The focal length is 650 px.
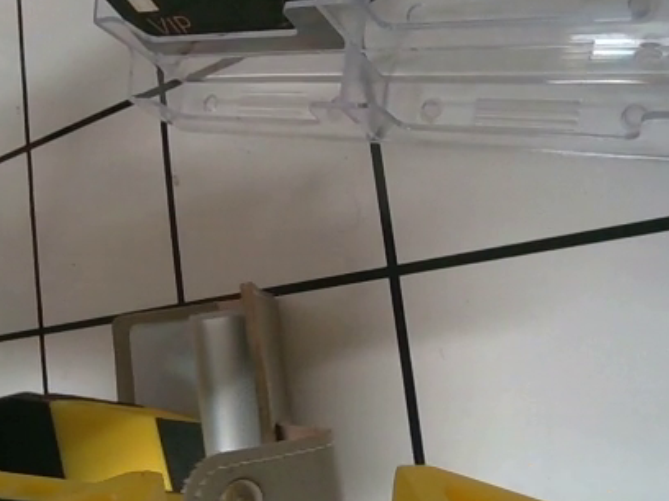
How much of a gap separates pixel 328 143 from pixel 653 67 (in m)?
0.106

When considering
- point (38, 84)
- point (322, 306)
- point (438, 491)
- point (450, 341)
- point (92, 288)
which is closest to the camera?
point (438, 491)

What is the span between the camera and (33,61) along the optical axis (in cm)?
33.6

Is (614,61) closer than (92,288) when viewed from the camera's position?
Yes

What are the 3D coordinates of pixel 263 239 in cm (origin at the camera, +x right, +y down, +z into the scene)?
(-2.9, -0.4, 25.7)

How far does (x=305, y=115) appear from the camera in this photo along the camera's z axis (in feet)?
0.816

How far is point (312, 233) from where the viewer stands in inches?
9.68

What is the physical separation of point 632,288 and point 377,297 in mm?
79

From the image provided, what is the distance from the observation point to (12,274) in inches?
13.24

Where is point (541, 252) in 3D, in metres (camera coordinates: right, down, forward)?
(0.063, 0.001, 0.206)

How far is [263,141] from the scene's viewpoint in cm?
25.9

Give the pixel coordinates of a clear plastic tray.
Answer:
(528,94)

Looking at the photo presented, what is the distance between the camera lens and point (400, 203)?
229 mm

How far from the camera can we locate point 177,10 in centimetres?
22.4

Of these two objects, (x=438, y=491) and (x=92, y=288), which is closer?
(x=438, y=491)

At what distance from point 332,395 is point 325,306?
1.28 inches

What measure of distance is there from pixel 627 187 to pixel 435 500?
145mm

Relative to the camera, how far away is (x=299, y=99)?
0.250 meters
